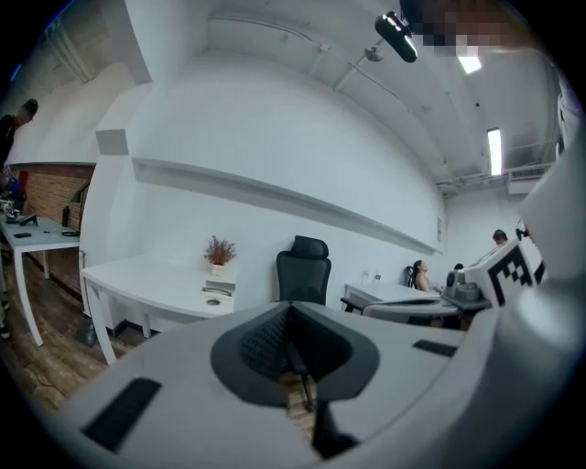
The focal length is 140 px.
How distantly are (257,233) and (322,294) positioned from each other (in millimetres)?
760

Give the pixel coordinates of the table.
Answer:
[146, 275]

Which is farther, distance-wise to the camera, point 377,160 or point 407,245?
point 407,245

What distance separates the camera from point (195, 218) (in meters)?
0.92

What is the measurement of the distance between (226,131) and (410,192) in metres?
2.48

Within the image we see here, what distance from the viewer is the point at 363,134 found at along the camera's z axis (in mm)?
1347

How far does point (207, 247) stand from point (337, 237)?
1.17 meters

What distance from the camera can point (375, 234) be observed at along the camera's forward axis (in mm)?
1577

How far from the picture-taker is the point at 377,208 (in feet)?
4.51

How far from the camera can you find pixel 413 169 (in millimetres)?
1809

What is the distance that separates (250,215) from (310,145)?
0.81m

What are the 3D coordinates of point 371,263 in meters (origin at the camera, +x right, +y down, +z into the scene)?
(0.966, 0.358, 1.552)

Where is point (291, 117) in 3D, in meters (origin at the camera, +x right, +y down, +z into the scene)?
(-0.011, -1.048, 1.021)

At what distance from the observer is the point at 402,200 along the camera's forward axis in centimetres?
159.1

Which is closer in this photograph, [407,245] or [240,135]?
[240,135]

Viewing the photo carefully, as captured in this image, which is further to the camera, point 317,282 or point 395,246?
point 395,246

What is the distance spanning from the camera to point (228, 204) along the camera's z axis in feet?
3.29

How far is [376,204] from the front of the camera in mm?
1370
